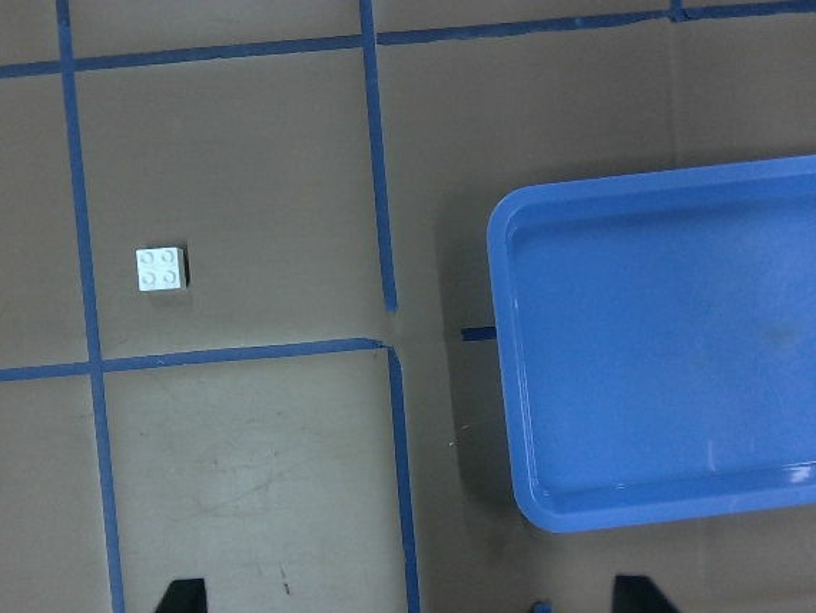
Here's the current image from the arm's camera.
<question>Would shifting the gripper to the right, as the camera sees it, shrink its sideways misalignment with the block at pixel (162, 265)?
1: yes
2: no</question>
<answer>2</answer>
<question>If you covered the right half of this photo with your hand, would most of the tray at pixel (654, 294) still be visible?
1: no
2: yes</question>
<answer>1</answer>
